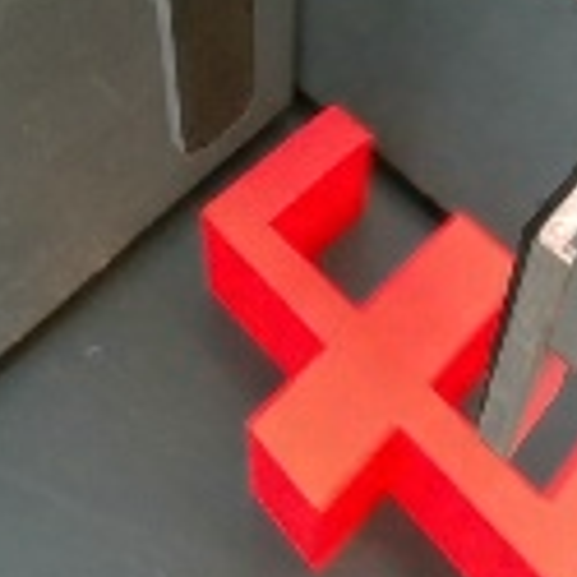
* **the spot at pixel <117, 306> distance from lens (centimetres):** 27.5
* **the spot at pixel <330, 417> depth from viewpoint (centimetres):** 21.4
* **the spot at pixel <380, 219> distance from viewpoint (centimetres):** 30.0
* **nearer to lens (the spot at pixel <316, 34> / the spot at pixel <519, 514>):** spot at pixel <519, 514>
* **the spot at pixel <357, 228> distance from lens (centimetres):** 29.6
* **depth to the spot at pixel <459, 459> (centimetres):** 20.7
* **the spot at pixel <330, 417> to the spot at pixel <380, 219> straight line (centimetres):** 10.2
